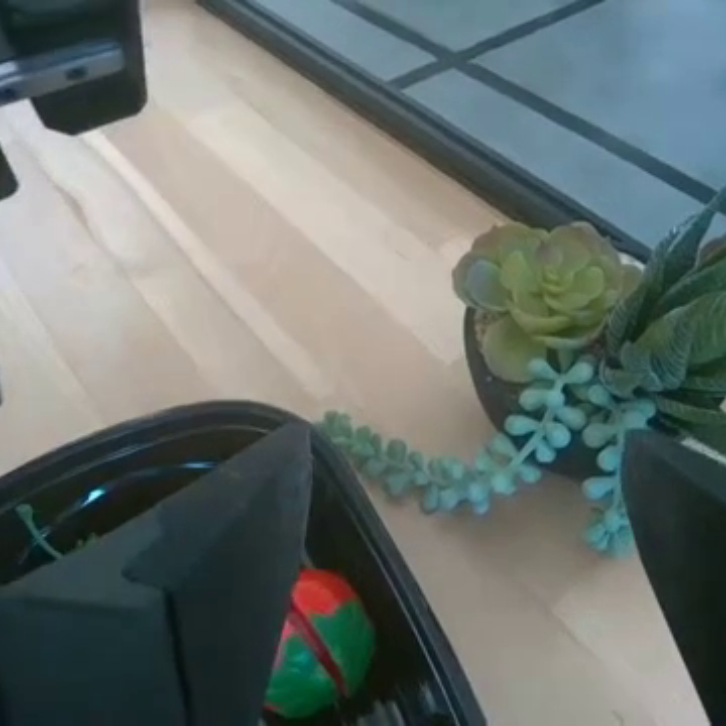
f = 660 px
Is the green potted plant @ (616, 345) left or right of the robot hand?
right
Find the depth of the green potted plant @ (616, 345). Give it in cm. A rough figure will do. Write numbers in words.
twenty-two centimetres
